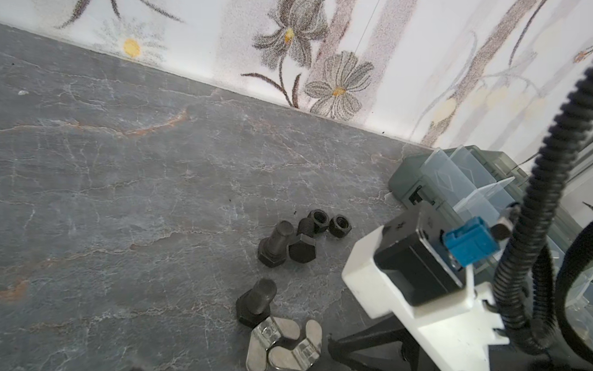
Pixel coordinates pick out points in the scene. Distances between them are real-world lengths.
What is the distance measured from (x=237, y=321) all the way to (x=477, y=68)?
518mm

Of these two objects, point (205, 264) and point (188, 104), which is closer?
point (205, 264)

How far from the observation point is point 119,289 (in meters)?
0.202

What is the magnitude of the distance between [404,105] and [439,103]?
65mm

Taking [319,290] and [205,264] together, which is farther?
[319,290]

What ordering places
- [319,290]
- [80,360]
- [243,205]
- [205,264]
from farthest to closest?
[243,205], [319,290], [205,264], [80,360]

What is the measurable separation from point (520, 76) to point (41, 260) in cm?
67.8

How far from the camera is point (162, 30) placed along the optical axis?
0.393 m

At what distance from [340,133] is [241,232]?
239 mm

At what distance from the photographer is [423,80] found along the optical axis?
50.0 cm

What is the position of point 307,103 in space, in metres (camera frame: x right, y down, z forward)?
(0.018, -0.118, 0.489)

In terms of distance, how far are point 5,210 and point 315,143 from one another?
0.310 m

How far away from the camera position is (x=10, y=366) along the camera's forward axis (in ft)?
0.517

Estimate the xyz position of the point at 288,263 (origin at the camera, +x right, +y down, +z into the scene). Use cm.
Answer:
(-0.7, 6.7, 26.8)

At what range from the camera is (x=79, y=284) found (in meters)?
0.195

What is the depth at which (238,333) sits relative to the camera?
213 mm

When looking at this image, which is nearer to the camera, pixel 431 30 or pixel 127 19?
pixel 127 19

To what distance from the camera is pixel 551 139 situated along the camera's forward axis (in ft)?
0.287

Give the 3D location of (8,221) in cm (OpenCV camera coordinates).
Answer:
(-19.6, 2.4, 20.5)

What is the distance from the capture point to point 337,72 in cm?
46.6

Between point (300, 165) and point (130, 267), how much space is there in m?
0.212

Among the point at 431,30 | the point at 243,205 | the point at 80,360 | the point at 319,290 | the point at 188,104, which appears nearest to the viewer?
the point at 80,360

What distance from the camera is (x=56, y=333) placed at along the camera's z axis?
174 millimetres
